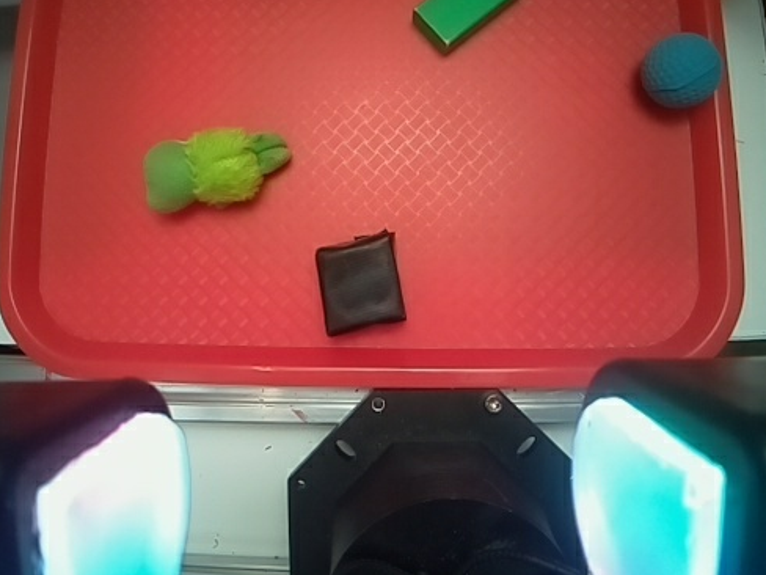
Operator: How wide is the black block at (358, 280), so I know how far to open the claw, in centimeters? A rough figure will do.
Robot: Close to 4 cm.
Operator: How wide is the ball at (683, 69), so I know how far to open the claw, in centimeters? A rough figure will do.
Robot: Close to 4 cm.
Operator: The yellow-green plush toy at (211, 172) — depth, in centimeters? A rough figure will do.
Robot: About 28 cm.
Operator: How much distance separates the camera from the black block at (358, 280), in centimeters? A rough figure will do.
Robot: Depth: 28 cm.
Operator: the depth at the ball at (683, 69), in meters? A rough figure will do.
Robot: 0.27 m or so.
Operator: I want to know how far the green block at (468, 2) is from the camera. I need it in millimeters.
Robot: The camera is 300 mm from the green block at (468, 2).
